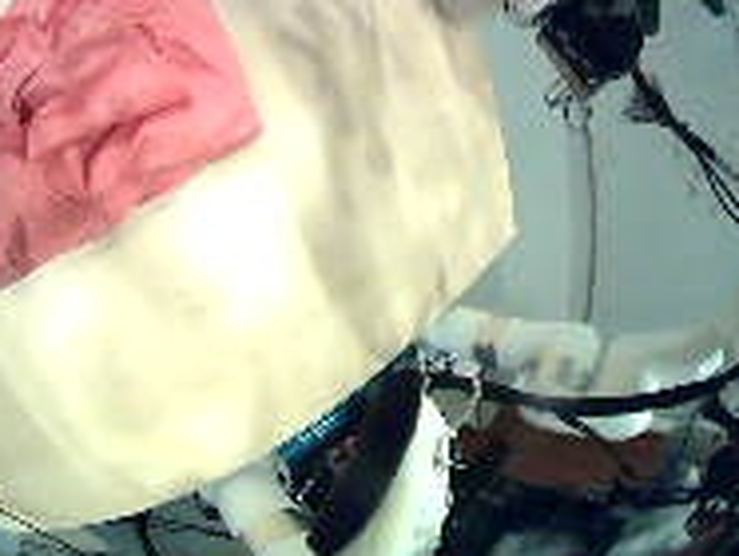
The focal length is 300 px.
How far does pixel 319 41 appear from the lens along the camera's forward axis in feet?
0.944

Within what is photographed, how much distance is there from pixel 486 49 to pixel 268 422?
1259 mm

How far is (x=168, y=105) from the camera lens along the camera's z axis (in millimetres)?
171

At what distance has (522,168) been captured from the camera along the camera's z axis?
107.3cm

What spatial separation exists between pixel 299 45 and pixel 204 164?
0.631ft

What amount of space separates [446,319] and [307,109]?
453mm

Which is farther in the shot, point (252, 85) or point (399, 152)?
point (399, 152)

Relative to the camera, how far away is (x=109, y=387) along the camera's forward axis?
239 mm

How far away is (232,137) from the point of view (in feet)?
0.744

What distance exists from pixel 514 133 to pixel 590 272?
0.655 m

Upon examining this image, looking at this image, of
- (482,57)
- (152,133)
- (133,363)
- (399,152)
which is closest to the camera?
(152,133)

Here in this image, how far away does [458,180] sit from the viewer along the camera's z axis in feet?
1.805

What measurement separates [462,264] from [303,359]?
36.7 cm

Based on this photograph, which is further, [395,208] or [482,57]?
[482,57]

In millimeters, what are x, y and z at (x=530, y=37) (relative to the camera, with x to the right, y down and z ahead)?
(603, -767, 749)

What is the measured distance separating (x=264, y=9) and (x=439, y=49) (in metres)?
0.361

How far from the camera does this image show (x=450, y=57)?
474 mm

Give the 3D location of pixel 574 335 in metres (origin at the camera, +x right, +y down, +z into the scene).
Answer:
(0.310, 0.111, 0.432)

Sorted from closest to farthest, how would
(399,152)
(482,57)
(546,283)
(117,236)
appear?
(117,236) < (399,152) < (482,57) < (546,283)

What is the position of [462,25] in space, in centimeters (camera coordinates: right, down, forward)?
(22.2, -51.3, 47.6)

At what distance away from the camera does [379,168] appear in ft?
1.325

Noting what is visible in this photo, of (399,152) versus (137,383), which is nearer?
(137,383)

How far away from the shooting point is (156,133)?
7.02 inches
